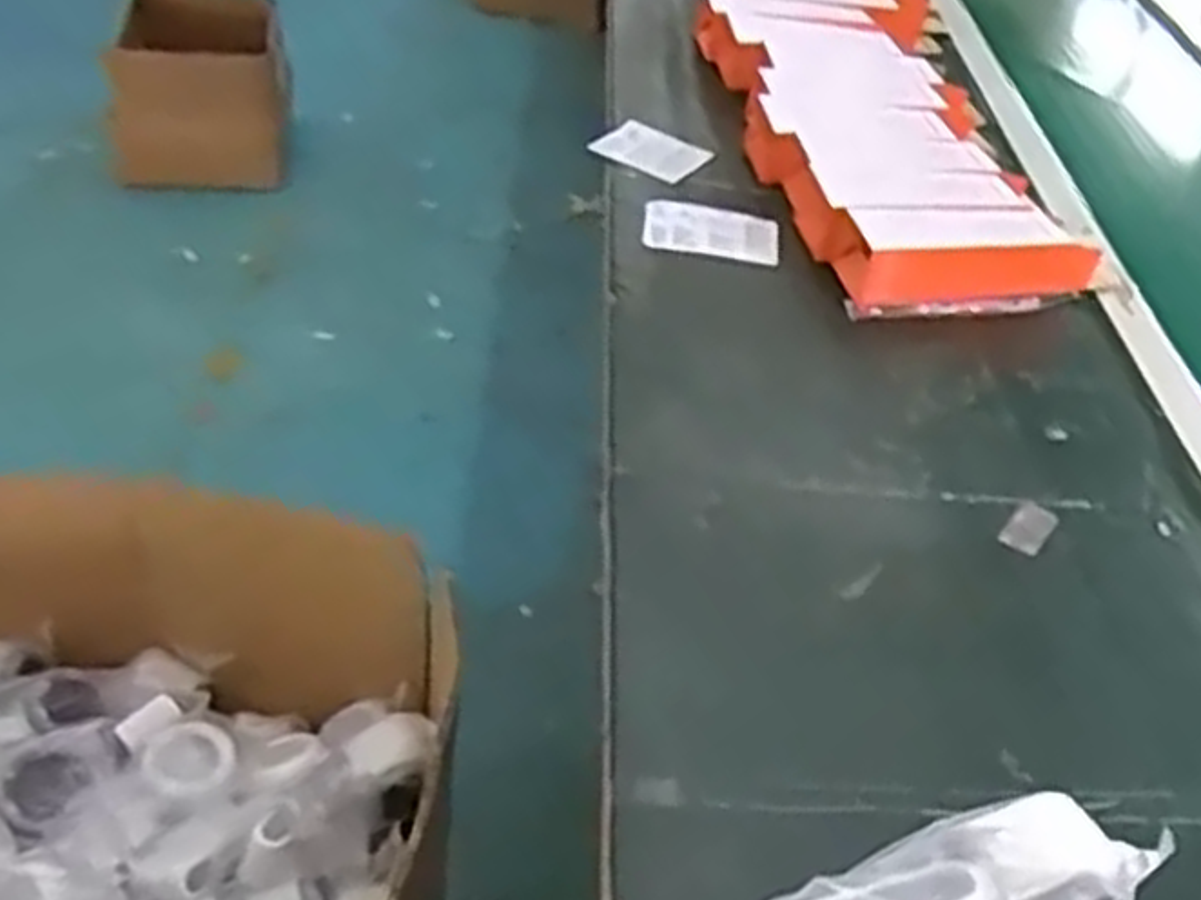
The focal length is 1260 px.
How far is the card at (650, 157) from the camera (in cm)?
110.6
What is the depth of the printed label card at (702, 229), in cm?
102.3
